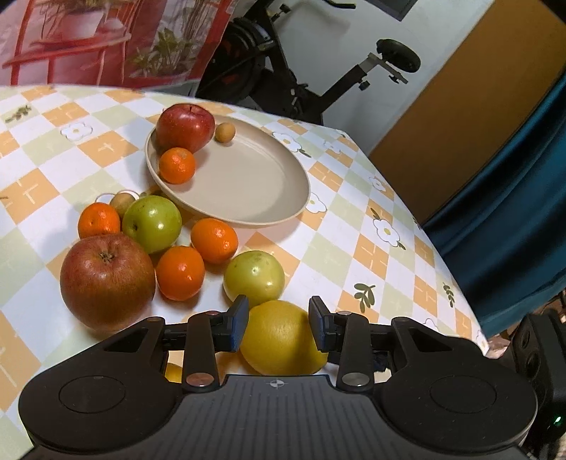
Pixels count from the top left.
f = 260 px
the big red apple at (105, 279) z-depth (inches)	4.7
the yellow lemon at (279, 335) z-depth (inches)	5.7
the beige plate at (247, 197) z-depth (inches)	11.3
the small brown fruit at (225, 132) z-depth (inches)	12.5
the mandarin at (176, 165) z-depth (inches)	9.0
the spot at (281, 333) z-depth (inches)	5.8
